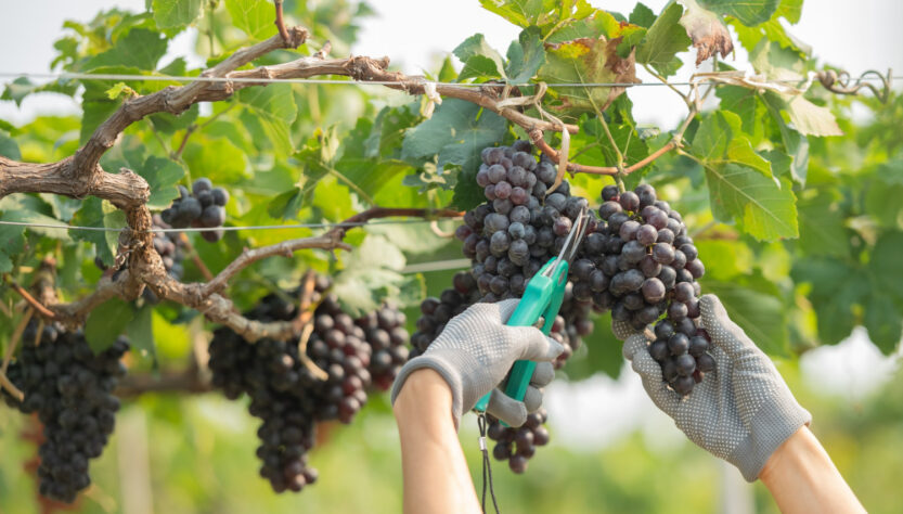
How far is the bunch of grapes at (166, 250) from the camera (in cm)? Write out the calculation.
Endpoints: (159, 215), (172, 277)
True span ≈ 6.4 cm
Apparent span = sqrt((172 - 159)^2 + (277 - 215)^2) = 63 px
Focal length ≈ 2310 px
Depth = focal length * true span / apparent span = 2310 * 6.4 / 63 = 234.7 cm
